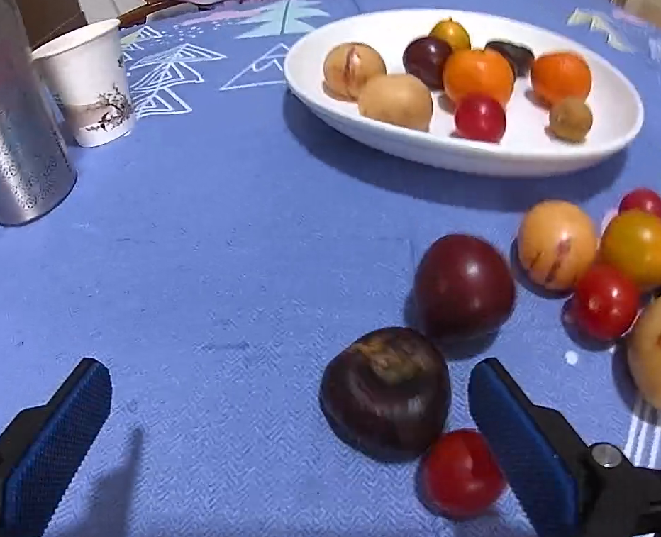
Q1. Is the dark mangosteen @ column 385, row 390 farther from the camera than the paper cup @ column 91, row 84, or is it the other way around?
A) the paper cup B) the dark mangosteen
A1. A

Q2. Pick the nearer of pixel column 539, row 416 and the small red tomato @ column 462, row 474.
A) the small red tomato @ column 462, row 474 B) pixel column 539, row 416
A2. B

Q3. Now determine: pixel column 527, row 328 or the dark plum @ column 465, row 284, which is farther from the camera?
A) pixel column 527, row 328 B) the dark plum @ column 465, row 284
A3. A

